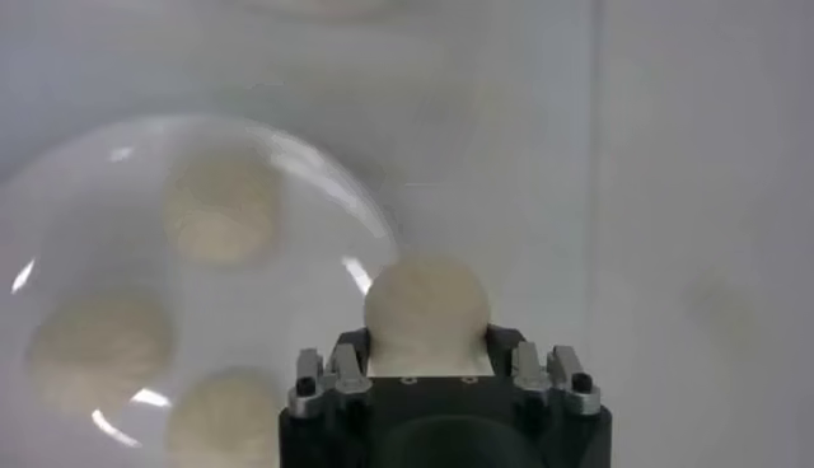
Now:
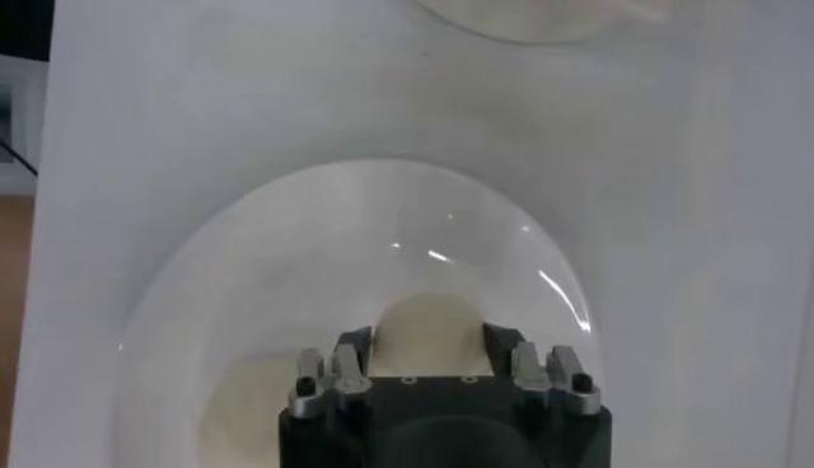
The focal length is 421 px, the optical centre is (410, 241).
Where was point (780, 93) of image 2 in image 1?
[570, 30]
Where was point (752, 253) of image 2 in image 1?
[561, 166]
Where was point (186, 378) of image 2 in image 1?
[20, 298]
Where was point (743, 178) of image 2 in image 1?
[547, 102]
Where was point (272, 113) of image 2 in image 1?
[89, 49]
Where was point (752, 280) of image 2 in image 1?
[564, 188]
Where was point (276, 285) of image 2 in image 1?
[108, 206]
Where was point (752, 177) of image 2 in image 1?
[554, 101]
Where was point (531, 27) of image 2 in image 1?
out of view
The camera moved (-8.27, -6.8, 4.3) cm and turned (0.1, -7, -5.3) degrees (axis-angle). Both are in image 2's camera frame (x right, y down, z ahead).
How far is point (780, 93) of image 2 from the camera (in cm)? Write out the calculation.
Same point in image 1: (570, 30)
Lens distortion: small
Without the rotation = (570, 30) rotated by (-0.1, 7, 5.3) degrees = (652, 37)
Parallax in x = 652 - 780 = -128 px
Pixels from centre = 652 - 410 = 242 px
Depth = (focal length * move right - pixels from centre * move ahead) / parallax = (421 * (-8.27) - 242 * 4.3) / (-128) = (-3481.67 - 1040.6) / (-128) = -4522.27 / (-128) = 35.3 cm
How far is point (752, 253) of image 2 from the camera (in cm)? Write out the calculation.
Same point in image 1: (561, 166)
Lens distortion: small
Without the rotation = (561, 166) rotated by (-0.1, 7, 5.3) degrees = (629, 180)
Parallax in x = 629 - 752 = -123 px
Pixels from centre = 629 - 410 = 219 px
Depth = (focal length * move right - pixels from centre * move ahead) / parallax = (421 * (-8.27) - 219 * 4.3) / (-123) = (-3481.67 - 941.7) / (-123) = -4423.37 / (-123) = 36.0 cm
